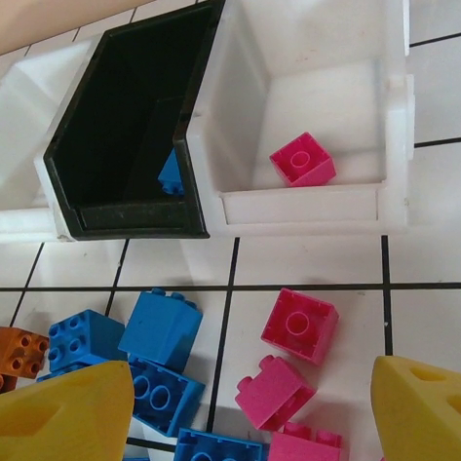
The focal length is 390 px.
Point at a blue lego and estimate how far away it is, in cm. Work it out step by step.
Pixel: (165, 322)
Edges: (150, 360), (174, 292)
Span in pixels = sqrt((174 - 150)^2 + (360 - 292)^2) = 72 px
Actual span: about 4.2 cm
Depth = focal length * actual span / span in pixels = 390 * 4.2 / 72 = 22.8 cm
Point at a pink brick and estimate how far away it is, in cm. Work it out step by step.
Pixel: (271, 397)
Edges: (247, 417), (295, 369)
Span in pixels = sqrt((295 - 247)^2 + (417 - 369)^2) = 68 px
Actual span: about 3.3 cm
Depth = focal length * actual span / span in pixels = 390 * 3.3 / 68 = 18.9 cm
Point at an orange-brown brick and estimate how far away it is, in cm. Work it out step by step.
Pixel: (15, 355)
Edges: (9, 374), (23, 330)
Span in pixels = sqrt((23 - 9)^2 + (374 - 330)^2) = 46 px
Actual span: about 3.1 cm
Depth = focal length * actual span / span in pixels = 390 * 3.1 / 46 = 26.3 cm
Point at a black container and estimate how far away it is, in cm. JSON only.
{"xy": [130, 107], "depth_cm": 34.7}
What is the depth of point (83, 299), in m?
0.306
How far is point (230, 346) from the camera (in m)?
0.242
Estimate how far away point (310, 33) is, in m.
0.295
